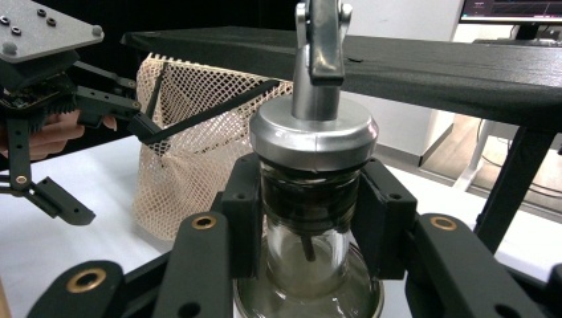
Ranking the spot at (313, 253) and the spot at (133, 76) by distance from the camera, which comes out farther?
the spot at (133, 76)

what is distance of the spot at (475, 56) to the camera
Measure in mm.
227mm

Estimate how far from the lens the spot at (381, 244) is. Measure in mm.
76mm

Compute the depth of the spot at (495, 190) in camera coordinates. Measure in mm.
172mm

